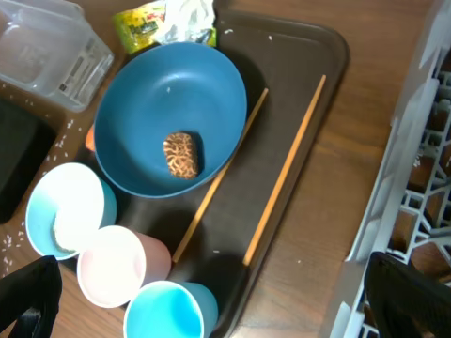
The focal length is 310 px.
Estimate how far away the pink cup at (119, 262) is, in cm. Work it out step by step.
Physical span ≈ 7.3 cm
Opposite edges: (99, 229), (137, 291)
Span in the image = sqrt((137 - 99)^2 + (291 - 229)^2) = 73 px
Distance = focal length * physical span / span in the image = 310 * 7.3 / 73 = 31.0 cm
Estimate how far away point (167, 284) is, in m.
0.28
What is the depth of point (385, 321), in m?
0.08
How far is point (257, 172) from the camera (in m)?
0.36
